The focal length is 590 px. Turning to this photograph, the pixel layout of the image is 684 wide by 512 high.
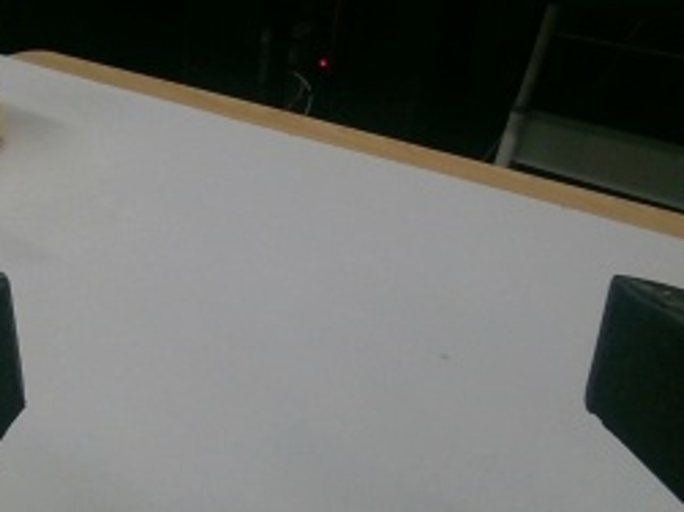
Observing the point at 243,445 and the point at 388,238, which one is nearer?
the point at 243,445

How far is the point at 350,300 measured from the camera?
0.282 metres

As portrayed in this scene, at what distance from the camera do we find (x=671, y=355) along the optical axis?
0.084 meters

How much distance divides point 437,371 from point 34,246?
20.6 centimetres

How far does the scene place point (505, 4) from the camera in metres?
1.519

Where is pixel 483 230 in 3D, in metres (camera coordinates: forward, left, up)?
(0.361, -0.080, 0.015)

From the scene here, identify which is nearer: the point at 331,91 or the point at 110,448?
the point at 110,448

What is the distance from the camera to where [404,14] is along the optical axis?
1627 mm

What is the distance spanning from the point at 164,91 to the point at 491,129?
122.0 cm

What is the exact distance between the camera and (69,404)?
20.3 centimetres

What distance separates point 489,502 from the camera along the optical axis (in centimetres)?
19.8

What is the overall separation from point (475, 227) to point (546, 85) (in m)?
1.330

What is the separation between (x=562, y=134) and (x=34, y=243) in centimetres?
151.6

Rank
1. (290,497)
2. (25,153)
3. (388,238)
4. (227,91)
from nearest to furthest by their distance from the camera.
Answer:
(290,497) → (388,238) → (25,153) → (227,91)

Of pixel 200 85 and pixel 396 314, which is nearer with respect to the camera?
pixel 396 314

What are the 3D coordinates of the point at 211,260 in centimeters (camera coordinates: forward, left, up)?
(29.6, 6.7, -0.2)

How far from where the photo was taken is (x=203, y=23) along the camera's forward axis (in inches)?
55.65

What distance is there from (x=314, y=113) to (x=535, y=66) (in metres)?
0.693

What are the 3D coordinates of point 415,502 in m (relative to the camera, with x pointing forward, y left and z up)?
(0.193, -0.023, -0.080)

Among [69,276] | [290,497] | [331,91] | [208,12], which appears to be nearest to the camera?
[290,497]

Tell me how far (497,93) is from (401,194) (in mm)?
1317

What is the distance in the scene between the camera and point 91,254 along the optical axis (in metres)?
0.286

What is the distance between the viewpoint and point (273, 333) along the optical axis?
25.4cm
